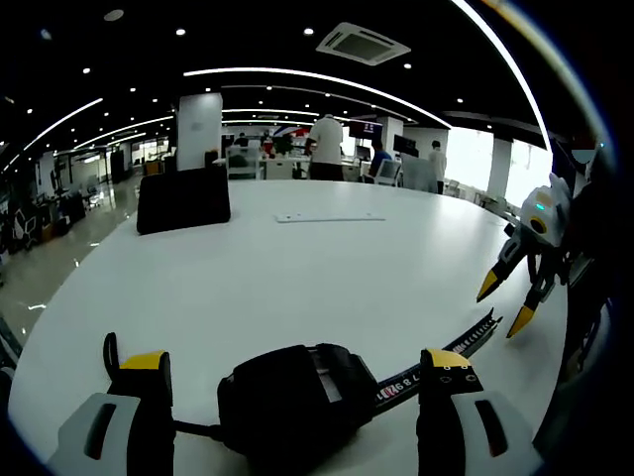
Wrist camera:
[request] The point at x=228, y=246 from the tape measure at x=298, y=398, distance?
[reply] Somewhere around 0.30 metres.
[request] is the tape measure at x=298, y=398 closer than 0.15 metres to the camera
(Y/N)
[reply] Y
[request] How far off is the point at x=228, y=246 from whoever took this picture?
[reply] About 0.33 metres.
